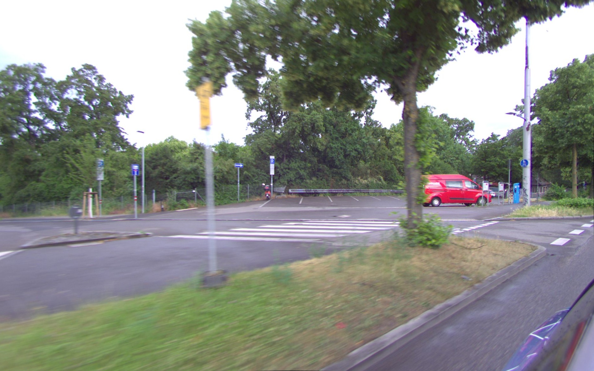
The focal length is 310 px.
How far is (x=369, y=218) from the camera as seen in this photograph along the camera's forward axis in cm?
1402

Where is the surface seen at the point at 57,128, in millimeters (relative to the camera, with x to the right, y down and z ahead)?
(-29438, -6426, 38378)

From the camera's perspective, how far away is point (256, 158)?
94.2ft

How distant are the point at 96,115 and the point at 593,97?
137 feet

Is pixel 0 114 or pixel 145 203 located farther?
pixel 0 114

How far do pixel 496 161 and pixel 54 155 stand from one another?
66.7 metres

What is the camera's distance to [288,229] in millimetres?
11349

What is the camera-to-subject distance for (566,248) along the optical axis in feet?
23.7

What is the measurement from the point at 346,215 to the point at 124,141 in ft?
94.7

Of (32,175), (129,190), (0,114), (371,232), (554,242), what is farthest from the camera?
(32,175)

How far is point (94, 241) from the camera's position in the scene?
8912mm

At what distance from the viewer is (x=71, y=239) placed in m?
8.80

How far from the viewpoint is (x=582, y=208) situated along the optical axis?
702 inches

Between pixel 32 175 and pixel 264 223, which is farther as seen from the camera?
pixel 32 175

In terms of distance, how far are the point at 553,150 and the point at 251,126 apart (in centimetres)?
2439

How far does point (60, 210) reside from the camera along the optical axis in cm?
2856

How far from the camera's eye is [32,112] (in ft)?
117

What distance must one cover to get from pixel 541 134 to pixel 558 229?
1325 cm

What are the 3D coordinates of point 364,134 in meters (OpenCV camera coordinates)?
(7.33, -4.71, 31.35)

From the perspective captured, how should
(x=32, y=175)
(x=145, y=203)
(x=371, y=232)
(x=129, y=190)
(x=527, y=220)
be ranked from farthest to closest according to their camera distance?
(x=32, y=175) > (x=129, y=190) > (x=145, y=203) > (x=527, y=220) > (x=371, y=232)

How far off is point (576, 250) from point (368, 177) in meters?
30.8

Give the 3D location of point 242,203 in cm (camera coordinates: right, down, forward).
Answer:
(-381, 155, 2295)

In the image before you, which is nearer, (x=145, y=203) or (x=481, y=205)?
(x=481, y=205)
